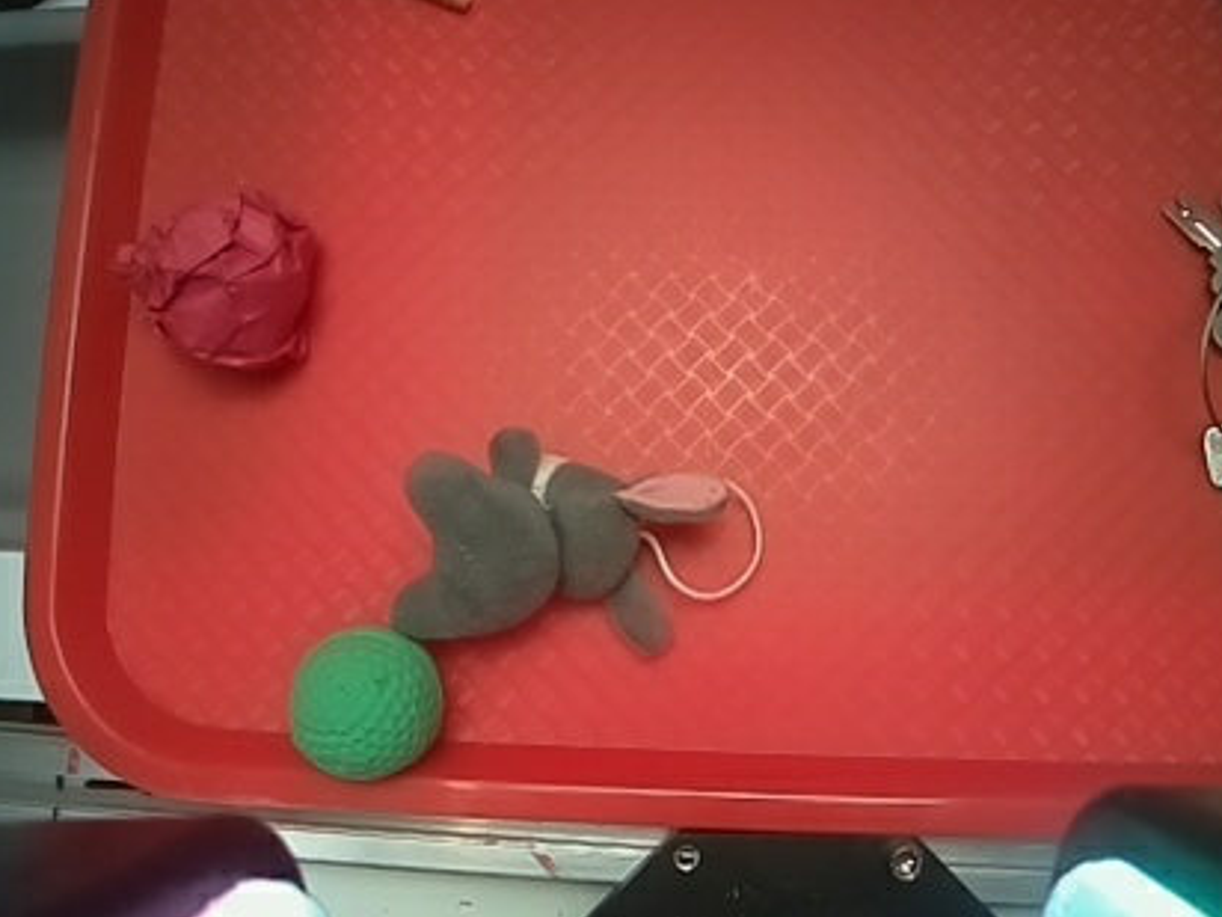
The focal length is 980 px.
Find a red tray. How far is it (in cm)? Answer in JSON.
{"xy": [757, 695], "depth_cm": 28.1}
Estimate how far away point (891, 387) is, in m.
0.288
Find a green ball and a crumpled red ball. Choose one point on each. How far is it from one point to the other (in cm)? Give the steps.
Green ball: at (366, 707), depth ≈ 25.8 cm
Crumpled red ball: at (226, 286), depth ≈ 27.0 cm
Difference across the image ≈ 12.3 cm
Depth difference = 27.0 - 25.8 = 1.2 cm
Total distance = √(difference across the image² + depth difference²) = √(12.3² + 1.2²) = 12.4 cm
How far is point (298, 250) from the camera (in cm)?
27.9
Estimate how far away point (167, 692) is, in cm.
28.5
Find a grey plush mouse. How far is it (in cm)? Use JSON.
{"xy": [535, 547], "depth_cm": 27.2}
